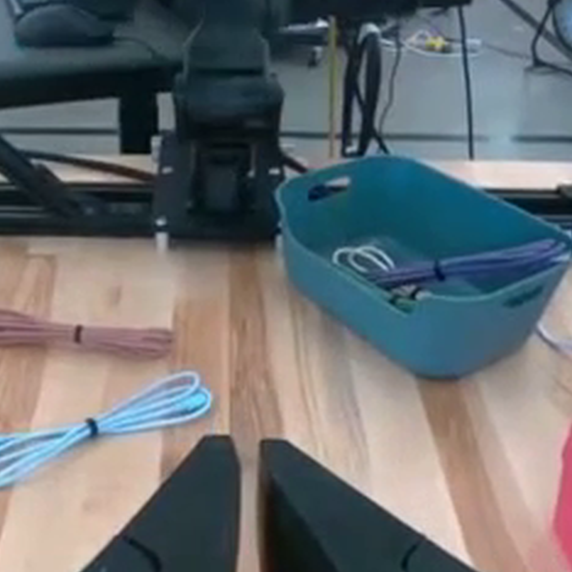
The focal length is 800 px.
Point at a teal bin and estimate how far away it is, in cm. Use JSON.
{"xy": [380, 199], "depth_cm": 68.8}
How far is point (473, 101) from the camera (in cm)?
346.5
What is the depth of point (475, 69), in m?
3.773
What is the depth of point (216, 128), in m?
0.668
